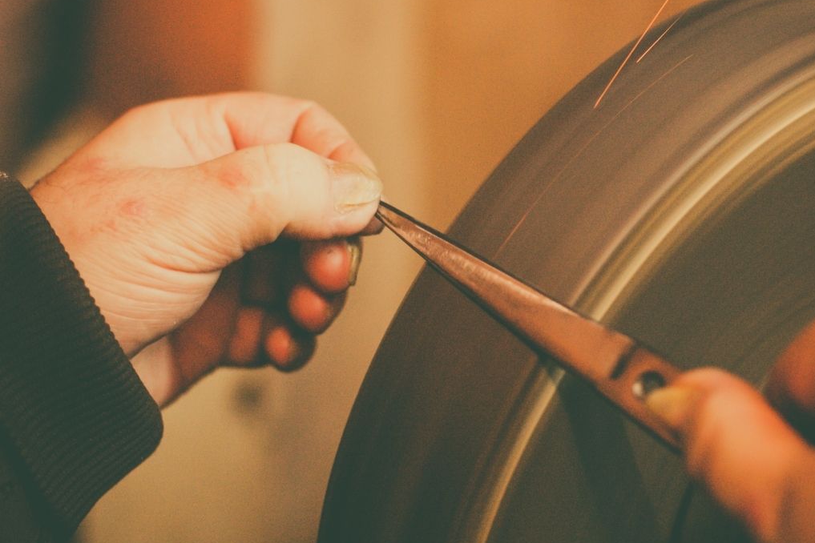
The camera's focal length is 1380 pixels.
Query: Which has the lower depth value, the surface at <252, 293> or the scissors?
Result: the scissors
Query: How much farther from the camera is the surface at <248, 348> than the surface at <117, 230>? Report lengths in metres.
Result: 0.098m
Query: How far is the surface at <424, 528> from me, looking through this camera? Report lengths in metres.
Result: 0.449m
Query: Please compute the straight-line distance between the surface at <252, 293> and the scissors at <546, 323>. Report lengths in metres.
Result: 0.205m
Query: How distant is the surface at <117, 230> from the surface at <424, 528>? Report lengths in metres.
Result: 0.159m
